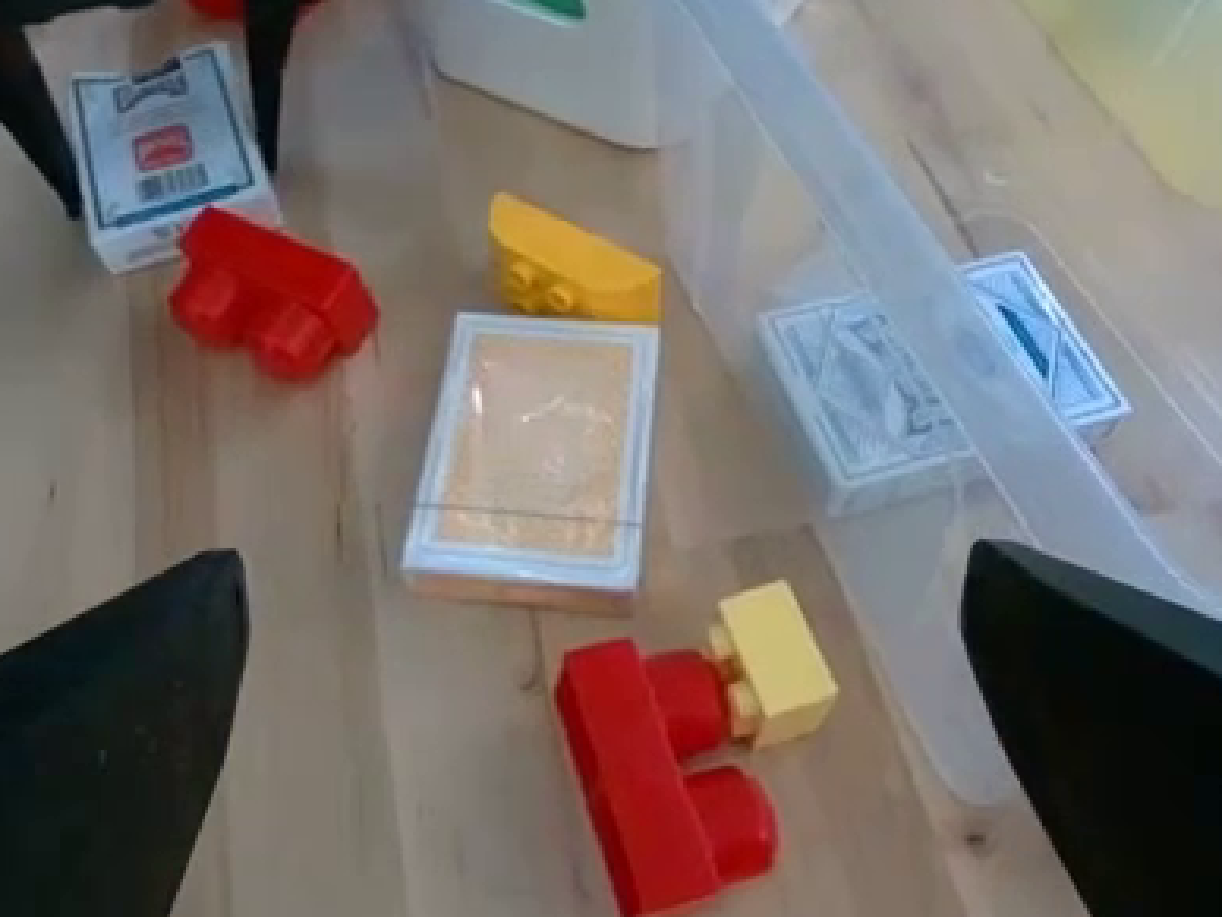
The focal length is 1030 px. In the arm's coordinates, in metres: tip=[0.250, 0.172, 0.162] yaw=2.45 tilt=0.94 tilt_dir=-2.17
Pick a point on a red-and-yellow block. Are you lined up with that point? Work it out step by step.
Red-and-yellow block: at (675, 751)
Where the gripper would land, going straight down: (666, 863)
Gap right in the image ≈ 0.003 m
Gap up in the image ≈ 0.029 m
Image right, in the arm's axes = (cos(yaw), sin(yaw)) = (cos(2.45), sin(2.45)) = (-0.770, 0.638)
Image up, in the arm's axes = (-sin(yaw), cos(yaw)) = (-0.638, -0.770)
Move = gap right · image right + gap up · image up = 0.003 · (-0.770, 0.638) + 0.029 · (-0.638, -0.770) = (-0.021, -0.020) m
Goal = tip + move = (0.250, 0.172) + (-0.021, -0.020) = (0.229, 0.152) m
Distance to move = √((-0.021)² + (-0.020)²) = 0.029 m
Lined up (within 0.02 m)? 0.029 ≥ 0.02, so no
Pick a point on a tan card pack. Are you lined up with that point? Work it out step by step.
Tan card pack: at (536, 452)
Where the gripper would land, going straight down: (666, 863)
Gap right in the image ≈ -0.031 m
Gap up in the image ≈ 0.117 m
Image right, in the arm's axes = (cos(yaw), sin(yaw)) = (cos(2.45), sin(2.45)) = (-0.770, 0.638)
Image up, in the arm's axes = (-sin(yaw), cos(yaw)) = (-0.638, -0.770)
Move = gap right · image right + gap up · image up = -0.031 · (-0.770, 0.638) + 0.117 · (-0.638, -0.770) = (-0.051, -0.110) m
Goal = tip + move = (0.250, 0.172) + (-0.051, -0.110) = (0.199, 0.062) m
Distance to move = √((-0.051)² + (-0.110)²) = 0.121 m
Lined up (within 0.02 m)? 0.121 ≥ 0.02, so no
